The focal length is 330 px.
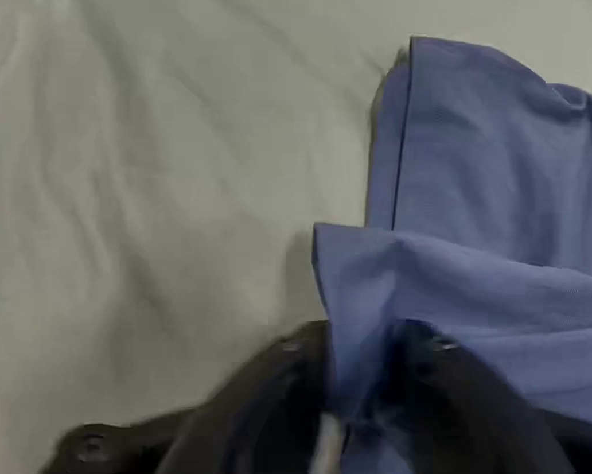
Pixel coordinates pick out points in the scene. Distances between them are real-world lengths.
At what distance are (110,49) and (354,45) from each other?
0.600 ft

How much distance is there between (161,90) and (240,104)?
2.10 inches

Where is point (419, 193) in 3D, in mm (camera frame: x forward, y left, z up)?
(157, -63, 22)

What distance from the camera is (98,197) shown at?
0.155m

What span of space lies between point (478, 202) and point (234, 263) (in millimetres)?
128

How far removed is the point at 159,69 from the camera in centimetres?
18.5

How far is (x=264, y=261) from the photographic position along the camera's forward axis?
149 millimetres

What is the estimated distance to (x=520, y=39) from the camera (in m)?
0.235

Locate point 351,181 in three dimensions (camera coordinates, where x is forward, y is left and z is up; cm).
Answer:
(16.5, -2.8, 2.9)

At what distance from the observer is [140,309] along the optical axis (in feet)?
0.457

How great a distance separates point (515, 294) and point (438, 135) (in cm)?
9.9

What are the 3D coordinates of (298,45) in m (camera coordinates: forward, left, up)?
(0.199, 0.003, 0.130)

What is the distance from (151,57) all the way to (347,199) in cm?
16.5

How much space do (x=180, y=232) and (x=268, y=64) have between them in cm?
11.9

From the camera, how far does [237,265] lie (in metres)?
0.148

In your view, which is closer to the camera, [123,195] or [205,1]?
[123,195]

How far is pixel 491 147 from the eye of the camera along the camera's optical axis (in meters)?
0.164

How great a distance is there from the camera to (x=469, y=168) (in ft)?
0.530

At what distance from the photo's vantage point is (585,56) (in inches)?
9.64

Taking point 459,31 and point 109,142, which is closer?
point 109,142
